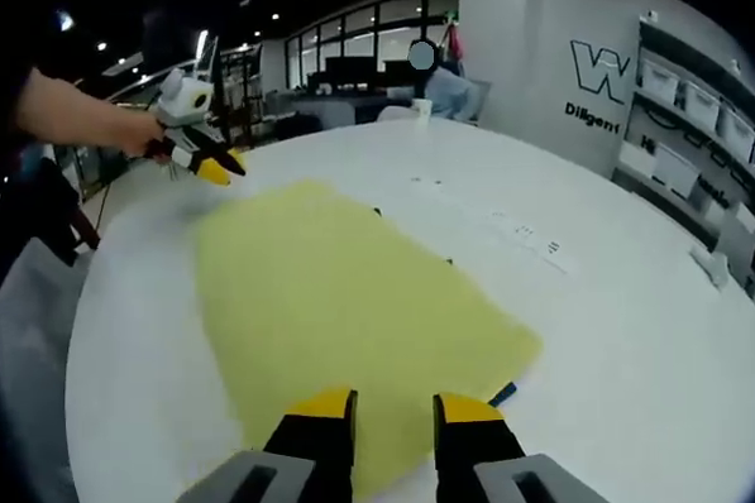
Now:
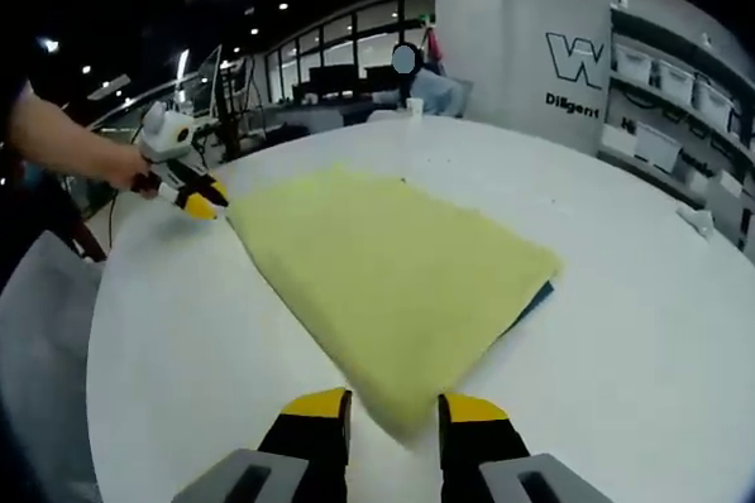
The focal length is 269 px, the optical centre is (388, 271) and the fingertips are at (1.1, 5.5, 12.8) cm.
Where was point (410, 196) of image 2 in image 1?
[386, 237]
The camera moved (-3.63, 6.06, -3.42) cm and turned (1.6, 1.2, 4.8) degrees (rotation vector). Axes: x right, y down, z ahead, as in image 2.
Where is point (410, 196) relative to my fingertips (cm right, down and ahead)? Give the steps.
In image 1: (386, 237)
Lens distortion: small
Corrected for the turn = (386, 237) rotated by (-1.6, -1.2, -4.8) degrees = (378, 245)
Shift in y = 245 − 196 = 49 px
Pixels from centre = 245 − 271 = -26 px
Depth = (focal length × move down − pixels from centre × move ahead) ÷ shift = (269 × 6.06 − (-26) × (-3.42)) ÷ 49 = (1630.14 − 88.92) ÷ 49 = 1541.22 ÷ 49 = 31.5 cm
Right of the camera ≈ 2.6 cm
Down from the camera ≈ -9.0 cm
From the fingertips = (right, down, depth) − fingertips = (2.6, -9.0, 31.5) − (1.1, 5.5, 12.8) = (1.5, -14.5, 18.7) cm
Would the fingertips close on that exact spot? no
